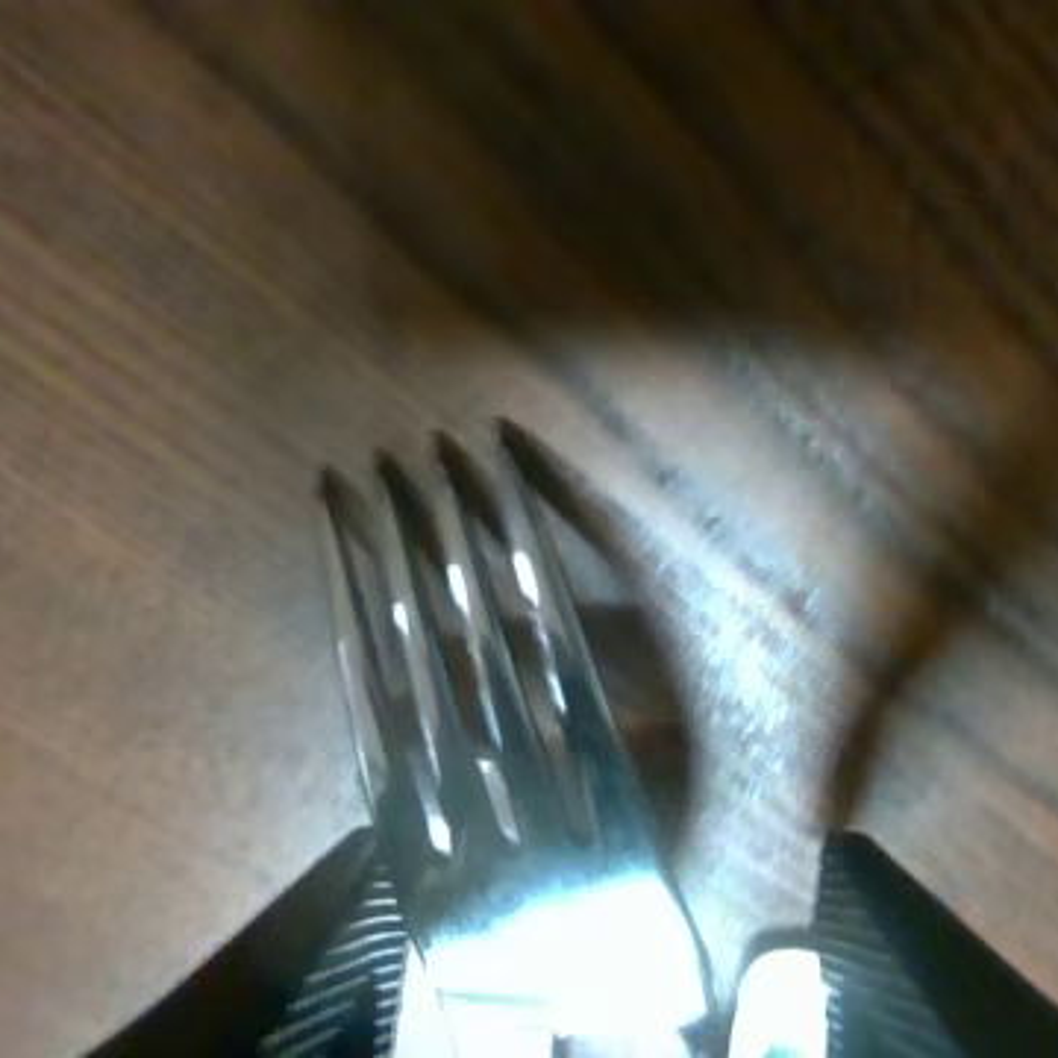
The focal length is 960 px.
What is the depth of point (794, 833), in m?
0.103
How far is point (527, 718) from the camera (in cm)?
8.9
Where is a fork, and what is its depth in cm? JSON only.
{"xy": [512, 824], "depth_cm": 9.1}
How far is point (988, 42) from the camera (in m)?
0.062
